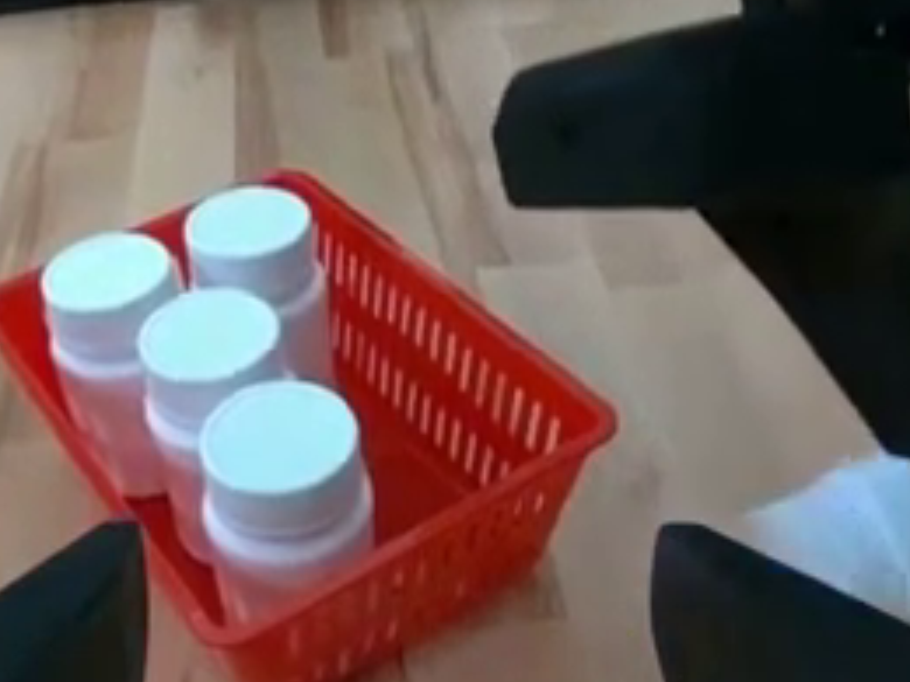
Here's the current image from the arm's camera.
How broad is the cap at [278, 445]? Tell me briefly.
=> 3.4 cm
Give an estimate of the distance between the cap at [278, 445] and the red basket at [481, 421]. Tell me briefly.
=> About 8.2 cm, straight-line.
